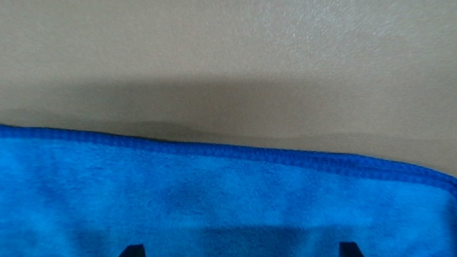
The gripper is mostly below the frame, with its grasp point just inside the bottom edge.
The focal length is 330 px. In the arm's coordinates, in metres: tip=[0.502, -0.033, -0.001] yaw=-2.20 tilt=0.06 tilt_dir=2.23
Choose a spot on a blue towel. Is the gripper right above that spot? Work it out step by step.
Blue towel: at (240, 226)
Going straight down, the gripper lands at: (243, 249)
Gap right in the picture ≈ -0.001 m
Gap up in the picture ≈ 0.013 m
Picture right, in the arm's axes = (cos(yaw), sin(yaw)) = (cos(-2.20), sin(-2.20)) = (-0.589, -0.808)
Picture up, in the arm's axes = (-sin(yaw), cos(yaw)) = (0.808, -0.589)
Move = gap right × picture right + gap up × picture up = -0.001 × (-0.589, -0.808) + 0.013 × (0.808, -0.589) = (0.011, -0.007) m
Goal = tip + move = (0.502, -0.033) + (0.011, -0.007) = (0.513, -0.040) m
Distance to move = √(0.011² + (-0.007)²) = 0.013 m
Lined up (within 0.02 m)? 0.013 < 0.02, so yes
